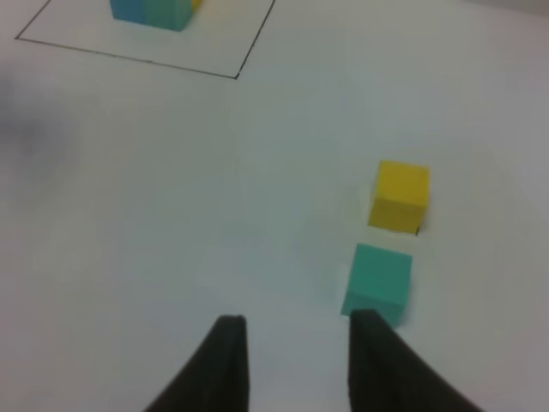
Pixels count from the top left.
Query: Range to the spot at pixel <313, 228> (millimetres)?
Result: 430 millimetres.
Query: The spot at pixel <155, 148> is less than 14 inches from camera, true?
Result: No.
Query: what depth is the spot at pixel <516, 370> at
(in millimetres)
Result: The spot at pixel <516, 370> sits about 363 millimetres away.
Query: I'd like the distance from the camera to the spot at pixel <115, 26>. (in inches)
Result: 23.2 inches, roughly.
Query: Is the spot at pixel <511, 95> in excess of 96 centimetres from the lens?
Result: No.
